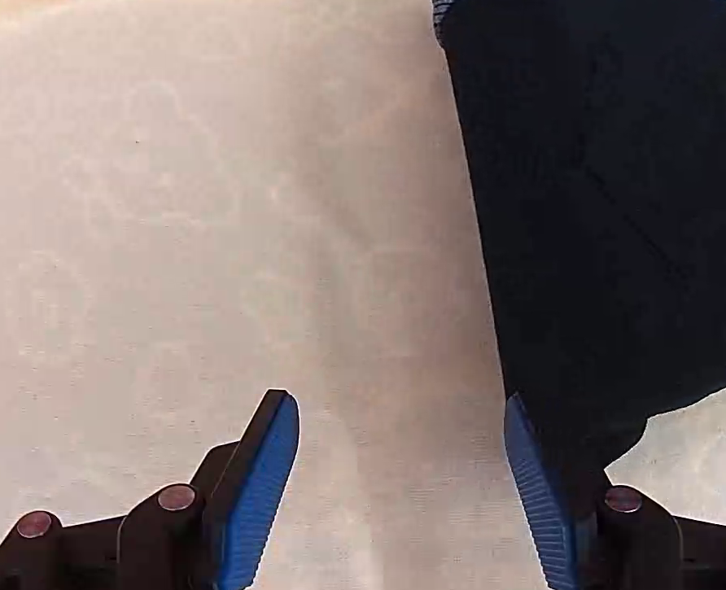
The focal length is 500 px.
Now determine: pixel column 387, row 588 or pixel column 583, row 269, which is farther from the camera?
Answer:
pixel column 387, row 588
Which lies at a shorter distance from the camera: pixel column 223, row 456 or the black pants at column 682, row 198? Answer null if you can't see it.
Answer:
pixel column 223, row 456
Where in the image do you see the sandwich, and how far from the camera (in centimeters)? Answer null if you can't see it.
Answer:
null
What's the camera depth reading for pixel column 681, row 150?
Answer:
around 14.0cm
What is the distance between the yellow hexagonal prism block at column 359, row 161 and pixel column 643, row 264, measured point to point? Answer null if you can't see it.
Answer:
null
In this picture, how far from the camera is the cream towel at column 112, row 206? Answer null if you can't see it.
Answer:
around 20.6cm
